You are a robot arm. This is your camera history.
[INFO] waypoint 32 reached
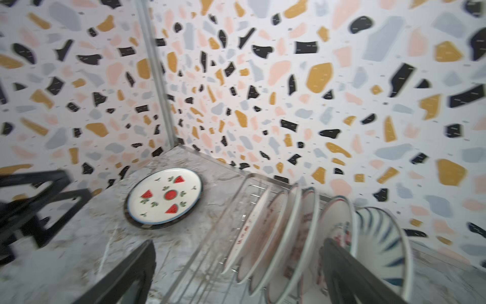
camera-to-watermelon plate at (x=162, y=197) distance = 20.0 inches
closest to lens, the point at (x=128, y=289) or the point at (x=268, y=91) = the point at (x=128, y=289)
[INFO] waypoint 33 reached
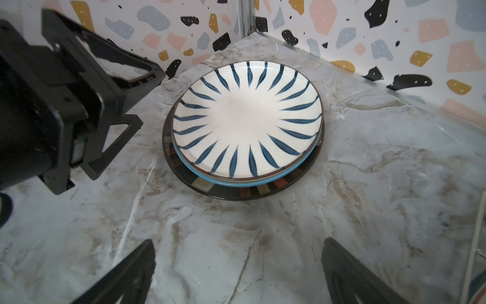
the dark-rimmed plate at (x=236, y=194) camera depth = 7.3 inches
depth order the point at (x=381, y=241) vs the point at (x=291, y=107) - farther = the point at (x=291, y=107)
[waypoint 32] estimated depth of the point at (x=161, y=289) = 13.6 inches
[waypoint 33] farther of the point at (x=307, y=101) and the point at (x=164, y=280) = the point at (x=307, y=101)
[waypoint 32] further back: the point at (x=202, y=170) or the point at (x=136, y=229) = the point at (x=202, y=170)
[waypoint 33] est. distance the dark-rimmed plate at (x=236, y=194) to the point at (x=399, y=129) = 9.6 inches
